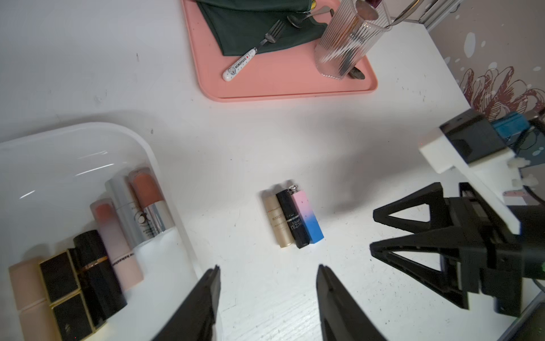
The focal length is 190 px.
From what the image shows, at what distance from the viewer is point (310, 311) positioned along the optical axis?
25.0cm

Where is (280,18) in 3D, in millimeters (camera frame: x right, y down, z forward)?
(23, -283, 391)

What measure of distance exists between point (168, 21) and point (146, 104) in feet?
0.510

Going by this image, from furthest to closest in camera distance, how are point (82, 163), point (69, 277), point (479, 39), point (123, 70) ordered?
1. point (479, 39)
2. point (123, 70)
3. point (82, 163)
4. point (69, 277)

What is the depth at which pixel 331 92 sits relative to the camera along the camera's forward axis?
0.377 metres

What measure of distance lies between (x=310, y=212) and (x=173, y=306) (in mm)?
190

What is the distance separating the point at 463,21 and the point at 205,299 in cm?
93.2

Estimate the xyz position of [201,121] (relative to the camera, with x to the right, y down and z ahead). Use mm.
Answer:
(-99, -63, 283)

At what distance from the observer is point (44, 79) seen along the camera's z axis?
23.7cm

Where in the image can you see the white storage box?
(153, 153)

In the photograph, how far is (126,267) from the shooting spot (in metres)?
0.189

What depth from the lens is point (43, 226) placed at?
0.193m

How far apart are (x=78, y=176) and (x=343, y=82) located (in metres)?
0.451

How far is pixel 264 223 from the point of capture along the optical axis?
0.266 m

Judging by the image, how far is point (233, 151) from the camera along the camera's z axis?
28.4cm

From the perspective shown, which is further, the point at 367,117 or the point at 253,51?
the point at 367,117

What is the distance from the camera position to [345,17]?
0.314m

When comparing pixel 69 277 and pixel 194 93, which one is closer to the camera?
pixel 69 277
